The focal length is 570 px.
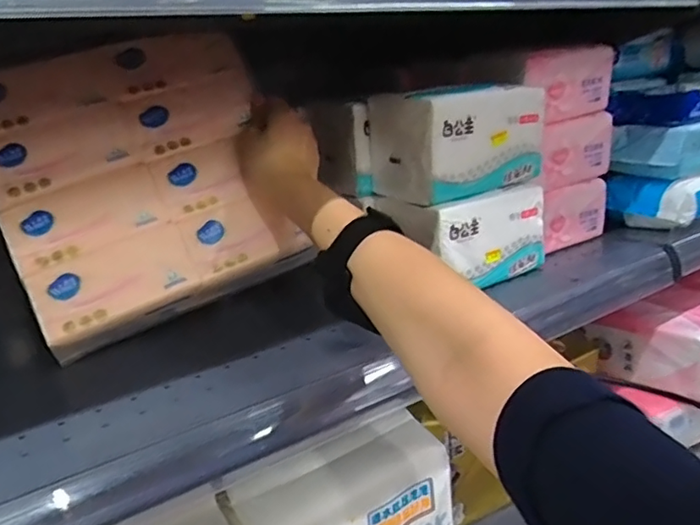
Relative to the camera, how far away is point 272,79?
31.56 inches

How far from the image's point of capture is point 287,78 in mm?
789

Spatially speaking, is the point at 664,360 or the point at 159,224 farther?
the point at 664,360

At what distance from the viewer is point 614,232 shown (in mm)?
747

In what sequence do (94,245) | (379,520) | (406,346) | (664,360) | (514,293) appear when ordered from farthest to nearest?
(664,360) → (514,293) → (379,520) → (94,245) → (406,346)

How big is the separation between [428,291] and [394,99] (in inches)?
9.70

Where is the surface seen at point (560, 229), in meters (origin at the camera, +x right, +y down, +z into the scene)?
(0.249, -0.039, 0.683)

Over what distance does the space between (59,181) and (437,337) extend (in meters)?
0.341

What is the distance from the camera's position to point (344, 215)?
420 mm

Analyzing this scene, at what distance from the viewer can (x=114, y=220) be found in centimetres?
47.5

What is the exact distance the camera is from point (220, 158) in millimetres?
513

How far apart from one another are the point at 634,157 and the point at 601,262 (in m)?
0.161

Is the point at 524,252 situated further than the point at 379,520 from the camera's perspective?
Yes

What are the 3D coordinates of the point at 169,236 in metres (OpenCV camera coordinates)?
(-0.154, -0.022, 0.484)

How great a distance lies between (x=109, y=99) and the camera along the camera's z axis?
1.658 ft

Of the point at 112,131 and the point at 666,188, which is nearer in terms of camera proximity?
the point at 112,131

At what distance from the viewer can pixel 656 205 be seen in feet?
2.386

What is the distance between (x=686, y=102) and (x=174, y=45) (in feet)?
1.901

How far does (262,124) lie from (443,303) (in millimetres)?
252

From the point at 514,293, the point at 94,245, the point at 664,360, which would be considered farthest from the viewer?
the point at 664,360

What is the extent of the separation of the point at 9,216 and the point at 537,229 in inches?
19.58

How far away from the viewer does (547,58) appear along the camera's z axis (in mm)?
580

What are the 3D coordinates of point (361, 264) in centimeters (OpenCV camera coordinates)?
(0.8, 0.1, 39.3)
